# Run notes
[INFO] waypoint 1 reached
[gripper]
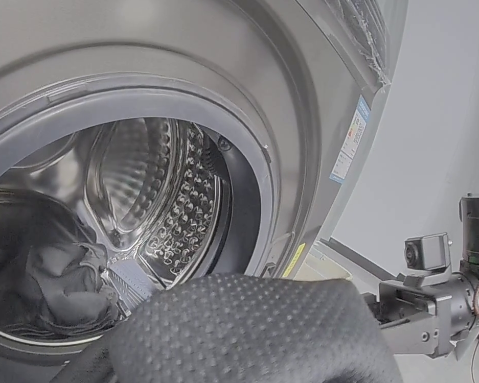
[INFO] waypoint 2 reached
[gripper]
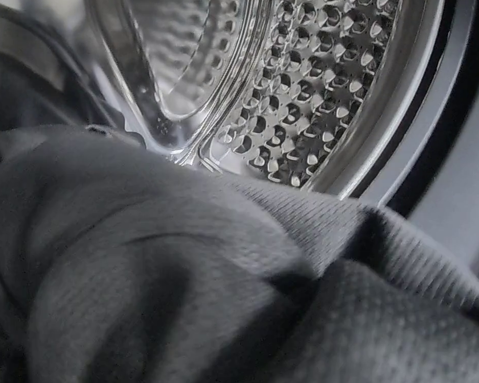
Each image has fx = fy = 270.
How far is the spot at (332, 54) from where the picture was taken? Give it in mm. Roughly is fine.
Its depth is about 253 mm.
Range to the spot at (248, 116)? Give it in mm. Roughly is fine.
Its depth is about 320 mm.
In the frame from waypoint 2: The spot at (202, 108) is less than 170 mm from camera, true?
No.
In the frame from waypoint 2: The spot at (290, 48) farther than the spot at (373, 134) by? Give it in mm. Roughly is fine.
by 149 mm
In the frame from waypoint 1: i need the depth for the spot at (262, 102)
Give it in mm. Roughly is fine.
Maybe 210 mm.
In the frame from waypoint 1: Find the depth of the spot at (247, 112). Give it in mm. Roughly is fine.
It's 204 mm away.
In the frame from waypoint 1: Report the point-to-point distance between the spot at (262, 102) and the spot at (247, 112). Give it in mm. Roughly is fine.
That's roughly 17 mm.
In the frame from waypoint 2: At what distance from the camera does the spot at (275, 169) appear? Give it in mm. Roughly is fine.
It's 291 mm away.
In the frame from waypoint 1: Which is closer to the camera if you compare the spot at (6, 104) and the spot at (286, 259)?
It looks like the spot at (6, 104) is nearer.
